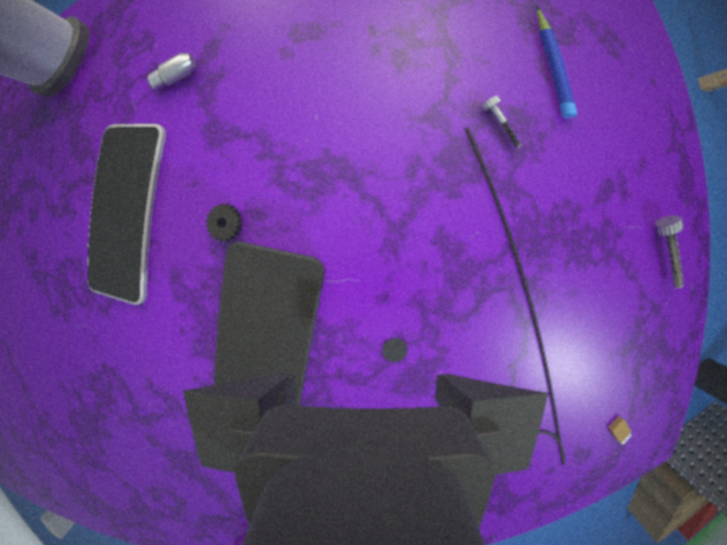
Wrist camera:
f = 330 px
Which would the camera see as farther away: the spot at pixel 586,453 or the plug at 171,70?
spot at pixel 586,453
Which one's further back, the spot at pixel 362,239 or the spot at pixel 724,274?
spot at pixel 724,274
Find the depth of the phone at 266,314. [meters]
0.217
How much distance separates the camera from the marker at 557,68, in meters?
0.187
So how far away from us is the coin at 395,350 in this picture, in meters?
0.228
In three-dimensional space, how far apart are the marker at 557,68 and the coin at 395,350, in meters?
0.254
